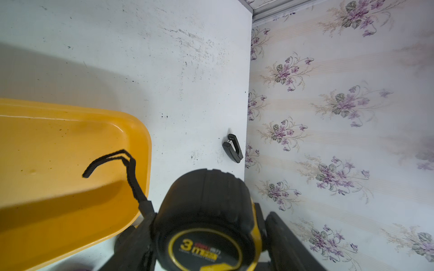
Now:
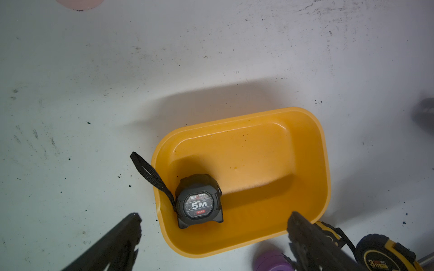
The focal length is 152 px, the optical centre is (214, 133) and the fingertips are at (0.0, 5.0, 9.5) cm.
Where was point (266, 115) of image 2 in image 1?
[91, 113]
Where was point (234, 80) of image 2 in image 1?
[63, 55]
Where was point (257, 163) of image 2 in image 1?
[76, 166]
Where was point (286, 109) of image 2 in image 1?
[117, 113]
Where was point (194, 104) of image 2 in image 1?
out of view
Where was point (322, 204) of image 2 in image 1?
[135, 212]
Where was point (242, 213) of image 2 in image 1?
[30, 233]
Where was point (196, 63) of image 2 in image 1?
out of view
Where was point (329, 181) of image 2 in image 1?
[147, 189]
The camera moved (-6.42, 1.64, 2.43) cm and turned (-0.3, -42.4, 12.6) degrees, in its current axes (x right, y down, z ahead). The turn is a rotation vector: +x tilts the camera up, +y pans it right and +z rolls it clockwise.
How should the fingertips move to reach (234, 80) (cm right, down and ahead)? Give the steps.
Match in image 1: (63, 55)
Lens distortion: small
Corrected for the turn = (63, 55) rotated by (0.3, 42.4, -12.6) degrees = (199, 92)
Shift in x = 199 - 234 = -35 px
Pixels from centre = 199 - 214 = -15 px
Depth = (focal length × move right - pixels from centre × move ahead) / shift = (152 × (-6.42) - (-15) × 2.43) / (-35) = (-975.84 - (-36.45)) / (-35) = -939.39 / (-35) = 26.8 cm
Right of the camera ≈ 3.5 cm
Down from the camera ≈ -8.9 cm
Offset = (right, down, depth) - fingertips = (3.5, -8.9, 26.8) - (0.0, 5.0, 9.5) = (3.5, -13.9, 17.3) cm
Between the fingers? no
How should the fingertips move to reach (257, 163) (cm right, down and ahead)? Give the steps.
Match in image 1: (76, 166)
Lens distortion: small
Corrected for the turn = (76, 166) rotated by (0.3, 42.4, -12.6) degrees = (221, 168)
Shift in x = 221 - 257 = -36 px
Pixels from centre = 221 - 214 = 7 px
Depth = (focal length × move right - pixels from centre × move ahead) / shift = (152 × (-6.42) - 7 × 2.43) / (-36) = (-975.84 - 17.01) / (-36) = -992.85 / (-36) = 27.6 cm
Right of the camera ≈ 7.9 cm
Down from the camera ≈ 5.0 cm
Offset = (right, down, depth) - fingertips = (7.9, 5.0, 27.6) - (0.0, 5.0, 9.5) = (7.9, 0.0, 18.1) cm
Between the fingers? no
